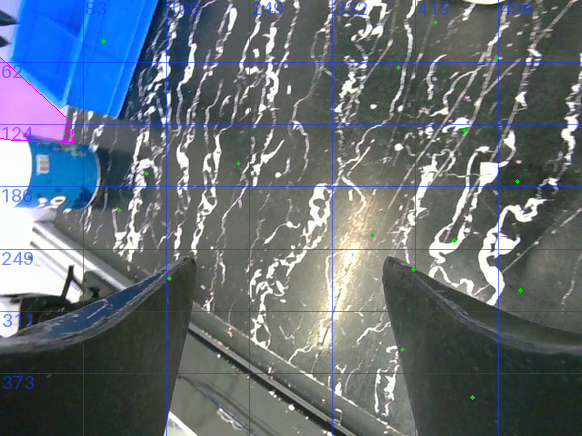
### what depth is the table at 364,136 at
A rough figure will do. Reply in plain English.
Close to 351 millimeters.

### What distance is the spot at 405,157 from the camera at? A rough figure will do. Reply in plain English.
Roughly 330 millimeters from the viewpoint.

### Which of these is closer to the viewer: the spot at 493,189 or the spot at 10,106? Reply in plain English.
The spot at 493,189, I think.

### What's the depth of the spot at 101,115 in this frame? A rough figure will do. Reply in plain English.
Roughly 579 millimeters.

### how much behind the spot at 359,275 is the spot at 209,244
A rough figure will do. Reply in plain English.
The spot at 209,244 is 103 millimeters farther back.

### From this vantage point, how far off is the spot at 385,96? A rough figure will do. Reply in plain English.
About 340 millimeters from the camera.

